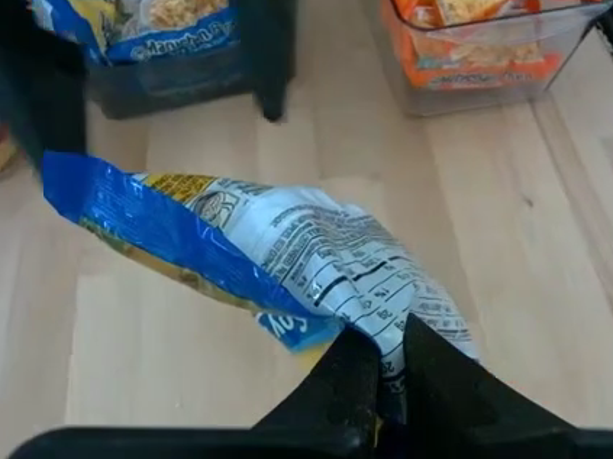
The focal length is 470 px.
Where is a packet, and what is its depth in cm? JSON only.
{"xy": [280, 251], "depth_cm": 10.6}
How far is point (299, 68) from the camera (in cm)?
44.1
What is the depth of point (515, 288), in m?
0.341
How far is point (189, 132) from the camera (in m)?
0.409
